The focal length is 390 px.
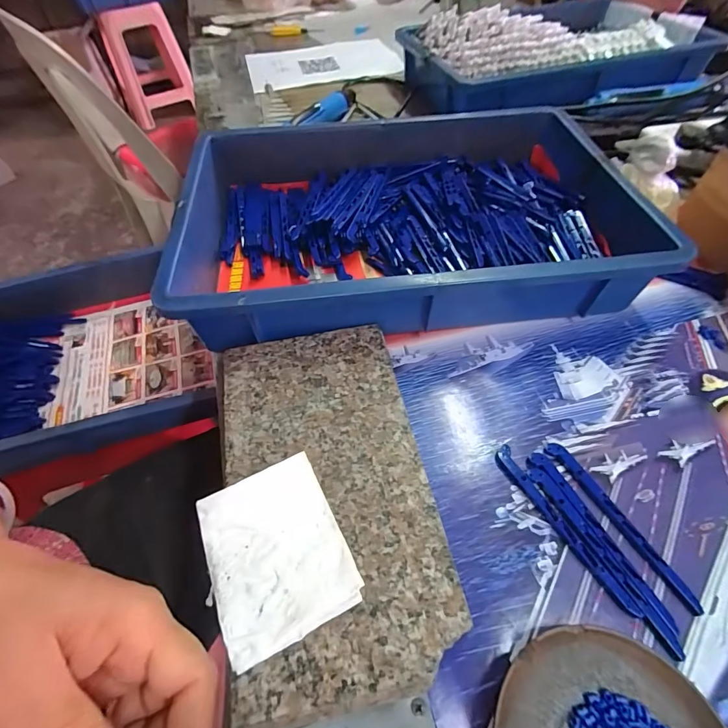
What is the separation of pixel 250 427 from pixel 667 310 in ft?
1.31

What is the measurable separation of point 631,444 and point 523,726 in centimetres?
20.1

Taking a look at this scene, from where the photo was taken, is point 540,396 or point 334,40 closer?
point 540,396

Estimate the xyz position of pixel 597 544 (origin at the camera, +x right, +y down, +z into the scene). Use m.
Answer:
(0.151, 0.117, 0.252)

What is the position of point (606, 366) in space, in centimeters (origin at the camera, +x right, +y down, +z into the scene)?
(21.3, 0.3, 34.1)

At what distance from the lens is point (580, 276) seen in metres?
0.30

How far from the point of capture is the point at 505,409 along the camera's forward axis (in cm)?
31.7

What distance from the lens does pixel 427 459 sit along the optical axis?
29.2 centimetres

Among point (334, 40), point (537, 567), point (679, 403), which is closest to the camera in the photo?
point (537, 567)

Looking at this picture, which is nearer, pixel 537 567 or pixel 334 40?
pixel 537 567

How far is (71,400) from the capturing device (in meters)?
0.54

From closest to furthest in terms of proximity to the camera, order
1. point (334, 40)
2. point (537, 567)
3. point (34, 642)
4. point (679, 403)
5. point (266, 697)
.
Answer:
point (34, 642) < point (266, 697) < point (537, 567) < point (679, 403) < point (334, 40)

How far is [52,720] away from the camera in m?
0.14

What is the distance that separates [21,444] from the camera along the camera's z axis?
41.6 centimetres

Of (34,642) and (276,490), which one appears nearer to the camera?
(34,642)

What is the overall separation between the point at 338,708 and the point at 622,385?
1.013 ft

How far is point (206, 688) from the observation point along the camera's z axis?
16.2 centimetres

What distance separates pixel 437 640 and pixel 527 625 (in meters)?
0.06

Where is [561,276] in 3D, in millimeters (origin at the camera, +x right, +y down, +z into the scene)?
(155, -68, 305)

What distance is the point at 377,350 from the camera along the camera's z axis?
12.73 inches

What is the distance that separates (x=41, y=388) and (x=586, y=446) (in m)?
0.65

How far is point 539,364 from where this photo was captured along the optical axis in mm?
343

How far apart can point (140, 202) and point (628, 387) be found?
1093mm
